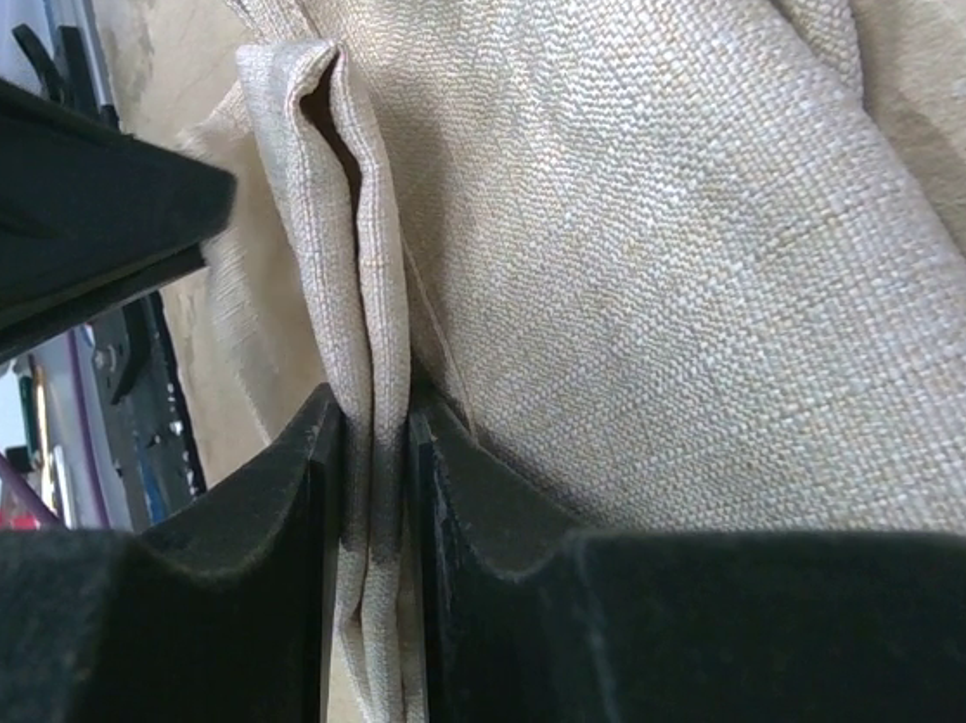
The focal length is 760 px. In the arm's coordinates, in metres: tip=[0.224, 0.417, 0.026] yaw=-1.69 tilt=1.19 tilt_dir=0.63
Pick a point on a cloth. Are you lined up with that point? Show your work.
Cloth: at (696, 320)
Going straight down, the gripper lands at: (374, 397)
Offset right in the image ≈ 0.069 m
Offset up in the image ≈ 0.023 m
Image right, in the arm's axes = (cos(yaw), sin(yaw)) = (cos(-1.69), sin(-1.69)) = (-0.119, -0.993)
Image up, in the arm's axes = (-sin(yaw), cos(yaw)) = (0.993, -0.119)
Move = offset right · image right + offset up · image up = 0.069 · (-0.119, -0.993) + 0.023 · (0.993, -0.119) = (0.015, -0.071) m
New position = tip + move = (0.224, 0.417) + (0.015, -0.071) = (0.239, 0.346) m
Length of the move = √(0.015² + (-0.071)²) = 0.073 m
Lined up (within 0.02 m)? 0.073 ≥ 0.02, so no
